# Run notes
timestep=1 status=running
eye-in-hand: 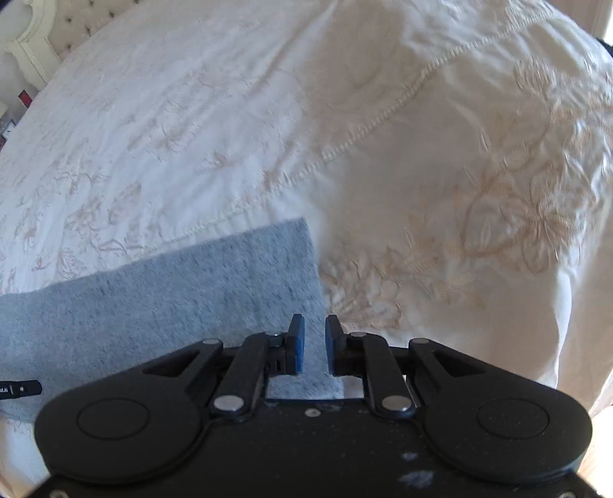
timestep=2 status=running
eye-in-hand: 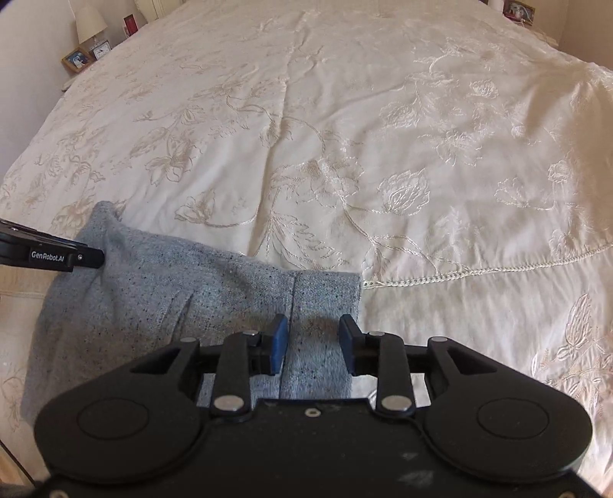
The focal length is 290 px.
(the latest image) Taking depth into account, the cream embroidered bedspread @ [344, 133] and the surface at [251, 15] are 82.6 centimeters apart.
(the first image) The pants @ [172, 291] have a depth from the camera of 22.7 centimeters.
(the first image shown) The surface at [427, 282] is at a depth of 17.8 centimeters.
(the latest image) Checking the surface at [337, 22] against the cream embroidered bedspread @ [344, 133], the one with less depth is the cream embroidered bedspread @ [344, 133].
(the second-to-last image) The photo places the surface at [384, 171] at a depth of 21.8 centimeters.
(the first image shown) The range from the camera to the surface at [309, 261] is 22.7 centimeters.
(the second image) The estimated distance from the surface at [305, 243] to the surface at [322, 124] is 16.5 centimeters.
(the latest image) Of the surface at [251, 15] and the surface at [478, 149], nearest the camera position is the surface at [478, 149].
